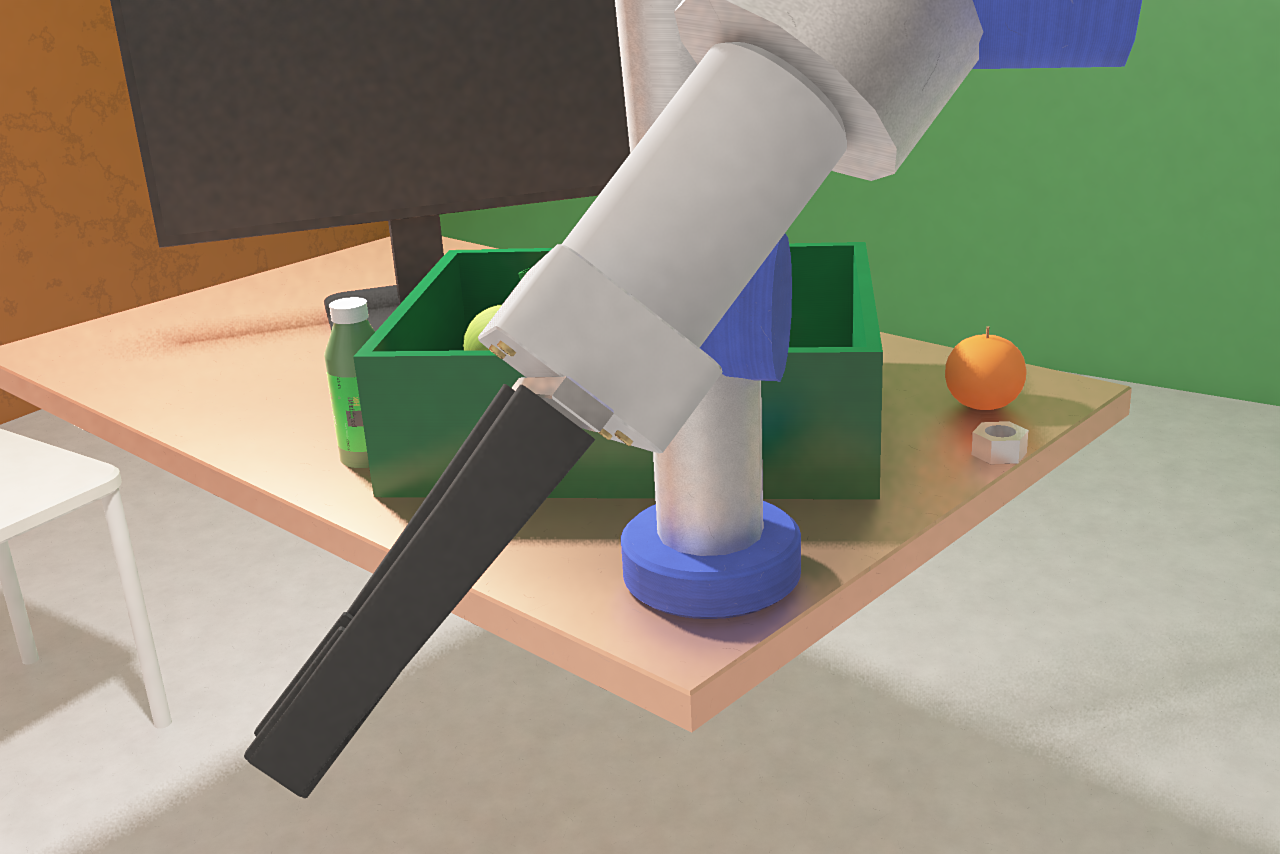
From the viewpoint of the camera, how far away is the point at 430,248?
149.2 cm

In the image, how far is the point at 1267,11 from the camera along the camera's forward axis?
2.890m

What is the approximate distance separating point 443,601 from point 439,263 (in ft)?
3.158

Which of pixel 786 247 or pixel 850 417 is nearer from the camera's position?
pixel 786 247

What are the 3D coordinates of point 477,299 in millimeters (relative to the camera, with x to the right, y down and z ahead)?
(-159, -125, 1293)

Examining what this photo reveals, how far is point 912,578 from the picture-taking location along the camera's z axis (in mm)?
2511

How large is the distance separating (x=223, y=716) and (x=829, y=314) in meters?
1.420

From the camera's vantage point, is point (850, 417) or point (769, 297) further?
point (850, 417)

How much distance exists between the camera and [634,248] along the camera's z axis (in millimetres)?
324

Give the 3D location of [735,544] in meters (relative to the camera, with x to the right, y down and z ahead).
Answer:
(0.063, 0.077, 0.873)

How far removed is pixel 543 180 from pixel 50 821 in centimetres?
126.2

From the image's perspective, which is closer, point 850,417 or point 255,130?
point 850,417

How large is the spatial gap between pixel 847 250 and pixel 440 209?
1.588 feet

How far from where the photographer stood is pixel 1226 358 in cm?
320.1

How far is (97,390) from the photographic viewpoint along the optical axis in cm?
132.2

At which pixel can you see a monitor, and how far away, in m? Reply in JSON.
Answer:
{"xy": [368, 115], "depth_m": 1.411}

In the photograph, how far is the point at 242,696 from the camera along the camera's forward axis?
2.260 meters

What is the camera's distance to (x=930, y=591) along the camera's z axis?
246.4 cm
